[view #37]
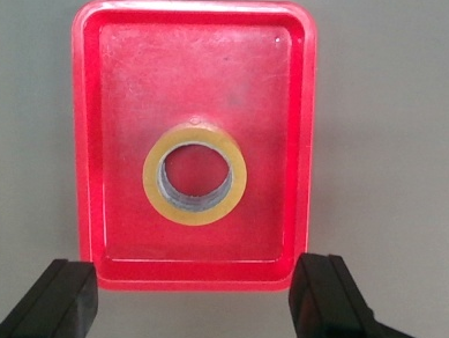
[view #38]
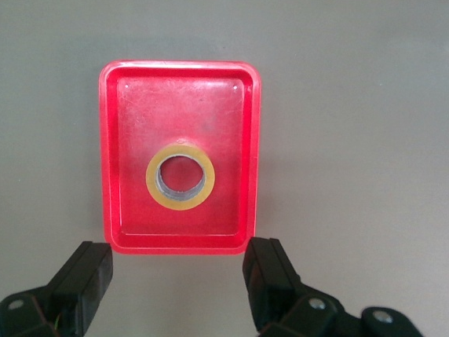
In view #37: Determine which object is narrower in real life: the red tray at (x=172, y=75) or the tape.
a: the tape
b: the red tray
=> a: the tape
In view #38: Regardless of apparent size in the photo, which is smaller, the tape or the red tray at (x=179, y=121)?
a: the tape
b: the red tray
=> a: the tape
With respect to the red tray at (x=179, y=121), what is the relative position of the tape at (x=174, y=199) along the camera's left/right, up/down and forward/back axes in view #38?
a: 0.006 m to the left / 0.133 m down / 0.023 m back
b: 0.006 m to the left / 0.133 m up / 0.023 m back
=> a: 0.006 m to the left / 0.133 m down / 0.023 m back
